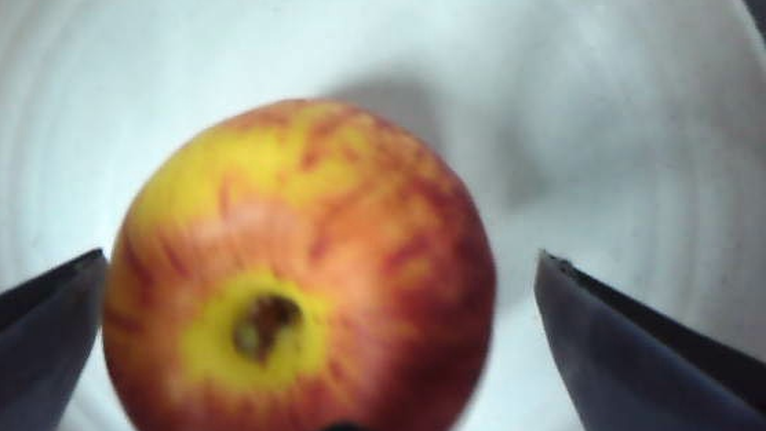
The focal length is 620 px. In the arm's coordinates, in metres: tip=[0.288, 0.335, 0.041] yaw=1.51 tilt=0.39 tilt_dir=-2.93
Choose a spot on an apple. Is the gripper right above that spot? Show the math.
Apple: at (299, 347)
Going straight down, the gripper lands at: (335, 266)
Gap right in the picture ~ -0.002 m
Gap up in the picture ~ -0.006 m
Picture right, in the arm's axes = (cos(yaw), sin(yaw)) = (cos(1.51), sin(1.51)) = (0.061, 0.998)
Picture up, in the arm's axes = (-sin(yaw), cos(yaw)) = (-0.998, 0.061)
Move = gap right * picture right + gap up * picture up = -0.002 * (0.061, 0.998) + (-0.006) * (-0.998, 0.061) = (0.006, -0.002) m
Target = tip + move = (0.288, 0.335) + (0.006, -0.002) = (0.294, 0.333) m
Length of the move = sqrt(0.006**2 + (-0.002)**2) = 0.006 m
Lined up (within 0.02 m)? 0.006 < 0.02, so yes
